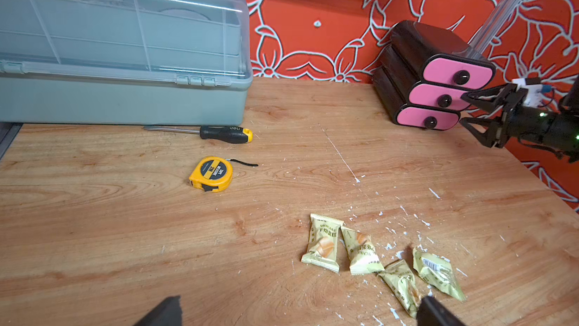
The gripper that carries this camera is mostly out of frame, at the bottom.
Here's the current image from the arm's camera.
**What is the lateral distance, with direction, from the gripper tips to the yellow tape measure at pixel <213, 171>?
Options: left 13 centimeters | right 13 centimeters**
left 13 centimeters

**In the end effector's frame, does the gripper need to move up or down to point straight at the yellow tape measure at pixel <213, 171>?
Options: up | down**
down

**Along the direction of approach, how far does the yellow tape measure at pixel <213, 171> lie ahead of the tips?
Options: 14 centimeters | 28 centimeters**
28 centimeters

